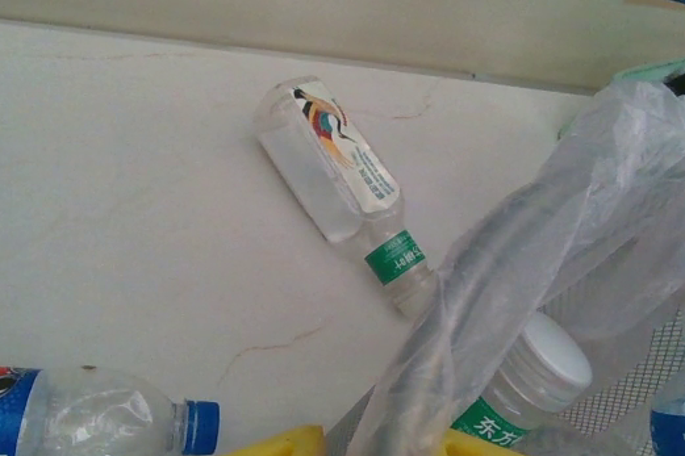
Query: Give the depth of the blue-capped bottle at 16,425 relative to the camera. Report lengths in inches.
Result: Approximately 9.6in
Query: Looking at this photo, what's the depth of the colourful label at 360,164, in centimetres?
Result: Approximately 40.2cm
